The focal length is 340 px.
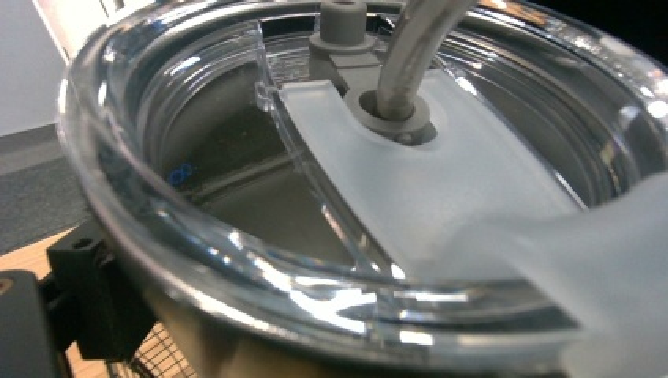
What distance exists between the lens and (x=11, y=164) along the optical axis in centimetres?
131.5

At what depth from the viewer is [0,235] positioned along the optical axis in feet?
3.57

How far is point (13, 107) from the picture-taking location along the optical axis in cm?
129.7

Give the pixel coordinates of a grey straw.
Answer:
[410, 54]

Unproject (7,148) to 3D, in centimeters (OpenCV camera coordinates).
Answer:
(-131.9, -16.3, 137.0)

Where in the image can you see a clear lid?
(237, 237)

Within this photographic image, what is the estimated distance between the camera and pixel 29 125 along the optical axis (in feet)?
4.46

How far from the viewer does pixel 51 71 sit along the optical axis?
130.2cm

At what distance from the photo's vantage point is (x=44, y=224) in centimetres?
112.6

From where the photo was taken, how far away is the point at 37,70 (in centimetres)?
127.4

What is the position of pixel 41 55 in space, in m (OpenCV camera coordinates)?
(-1.084, -0.495, 1.258)

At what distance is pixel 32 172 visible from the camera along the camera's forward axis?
50.92 inches
